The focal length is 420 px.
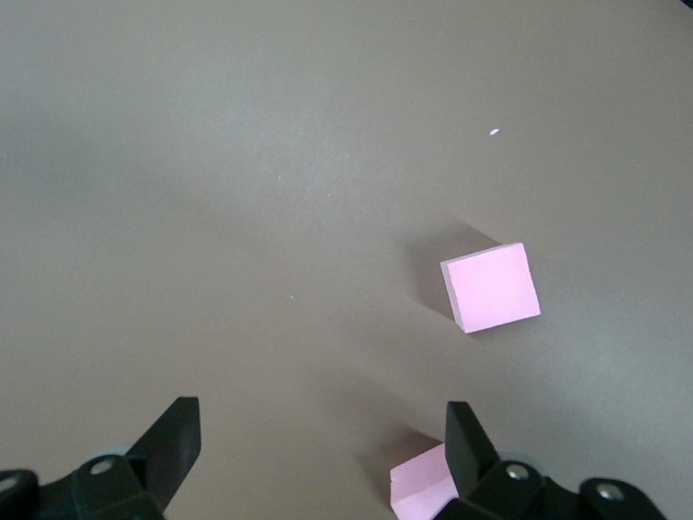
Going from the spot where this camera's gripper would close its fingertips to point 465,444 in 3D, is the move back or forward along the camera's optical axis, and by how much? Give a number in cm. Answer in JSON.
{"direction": "back", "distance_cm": 3.9}

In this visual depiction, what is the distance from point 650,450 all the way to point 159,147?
21.75 inches

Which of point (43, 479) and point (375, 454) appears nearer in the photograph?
point (375, 454)

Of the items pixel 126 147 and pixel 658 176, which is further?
pixel 126 147

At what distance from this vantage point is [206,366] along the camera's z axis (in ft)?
1.384

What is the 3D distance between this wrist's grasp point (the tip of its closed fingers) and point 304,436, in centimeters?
27.5

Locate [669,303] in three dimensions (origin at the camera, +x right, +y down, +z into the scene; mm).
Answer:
(293, 36, 381)

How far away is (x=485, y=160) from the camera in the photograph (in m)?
0.391

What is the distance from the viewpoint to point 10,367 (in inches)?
17.33

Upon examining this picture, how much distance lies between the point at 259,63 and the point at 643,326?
44.0cm

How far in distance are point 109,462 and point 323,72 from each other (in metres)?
0.379

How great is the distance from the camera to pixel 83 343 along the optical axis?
0.432 m

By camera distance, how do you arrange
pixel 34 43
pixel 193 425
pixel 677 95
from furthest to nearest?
pixel 34 43, pixel 677 95, pixel 193 425

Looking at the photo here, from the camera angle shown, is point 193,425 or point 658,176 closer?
point 193,425

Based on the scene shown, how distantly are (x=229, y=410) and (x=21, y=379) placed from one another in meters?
0.228

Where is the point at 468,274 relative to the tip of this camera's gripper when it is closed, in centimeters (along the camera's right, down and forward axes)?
(10.6, -5.4, 17.3)

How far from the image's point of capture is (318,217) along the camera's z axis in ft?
1.335

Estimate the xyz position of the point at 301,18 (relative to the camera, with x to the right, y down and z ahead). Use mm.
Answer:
(-47, -237, 402)

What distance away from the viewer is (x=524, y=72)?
0.386m

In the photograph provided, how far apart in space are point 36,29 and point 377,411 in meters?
0.516

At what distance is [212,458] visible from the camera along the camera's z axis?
1.392 feet

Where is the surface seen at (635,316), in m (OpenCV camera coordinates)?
(0.263, 0.048, 0.384)

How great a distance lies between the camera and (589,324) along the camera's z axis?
0.388 meters

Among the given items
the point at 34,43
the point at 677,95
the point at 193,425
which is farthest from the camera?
the point at 34,43

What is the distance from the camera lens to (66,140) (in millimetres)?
426

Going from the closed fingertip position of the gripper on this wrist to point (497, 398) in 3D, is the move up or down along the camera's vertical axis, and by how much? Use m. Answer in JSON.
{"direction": "down", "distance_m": 0.065}
